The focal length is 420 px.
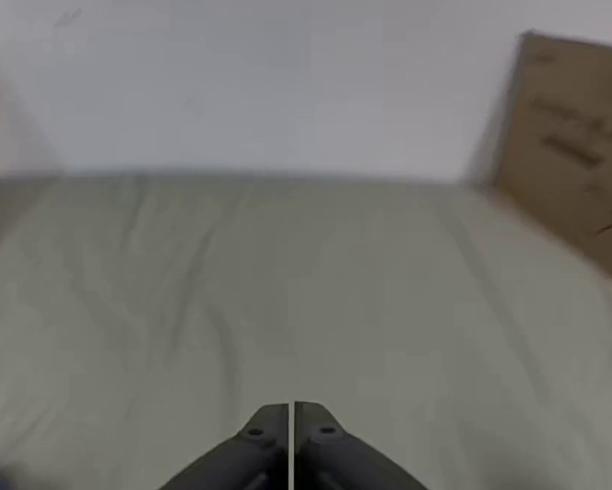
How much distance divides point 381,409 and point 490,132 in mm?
1045

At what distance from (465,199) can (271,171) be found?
55.4cm

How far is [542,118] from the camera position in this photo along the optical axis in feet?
3.38

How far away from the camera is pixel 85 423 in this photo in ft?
1.21

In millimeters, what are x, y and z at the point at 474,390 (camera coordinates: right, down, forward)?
(212, 182, 483)

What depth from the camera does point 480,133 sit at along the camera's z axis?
119.8 cm

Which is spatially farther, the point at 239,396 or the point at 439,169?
the point at 439,169

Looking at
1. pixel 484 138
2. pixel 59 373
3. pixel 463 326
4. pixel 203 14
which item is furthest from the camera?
pixel 484 138

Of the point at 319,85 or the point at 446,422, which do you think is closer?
the point at 446,422

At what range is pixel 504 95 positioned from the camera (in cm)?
115.1

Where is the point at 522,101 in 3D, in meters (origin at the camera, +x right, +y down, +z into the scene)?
(0.655, -0.426, 1.113)

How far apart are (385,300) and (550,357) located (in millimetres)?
273

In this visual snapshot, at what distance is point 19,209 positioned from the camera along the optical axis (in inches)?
30.90

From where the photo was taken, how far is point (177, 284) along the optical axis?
0.62m

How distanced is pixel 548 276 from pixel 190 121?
916mm

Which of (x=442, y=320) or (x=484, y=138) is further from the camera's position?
(x=484, y=138)

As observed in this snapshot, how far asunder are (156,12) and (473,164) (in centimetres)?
101.0

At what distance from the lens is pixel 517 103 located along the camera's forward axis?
44.73 inches

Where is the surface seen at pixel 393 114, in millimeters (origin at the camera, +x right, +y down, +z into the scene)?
(245, -362, 1119)

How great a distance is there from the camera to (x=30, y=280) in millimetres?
566

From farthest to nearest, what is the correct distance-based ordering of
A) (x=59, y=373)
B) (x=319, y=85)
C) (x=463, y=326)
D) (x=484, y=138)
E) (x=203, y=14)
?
(x=484, y=138)
(x=319, y=85)
(x=203, y=14)
(x=463, y=326)
(x=59, y=373)

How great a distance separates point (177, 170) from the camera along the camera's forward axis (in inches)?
42.21

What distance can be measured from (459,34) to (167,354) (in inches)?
42.98
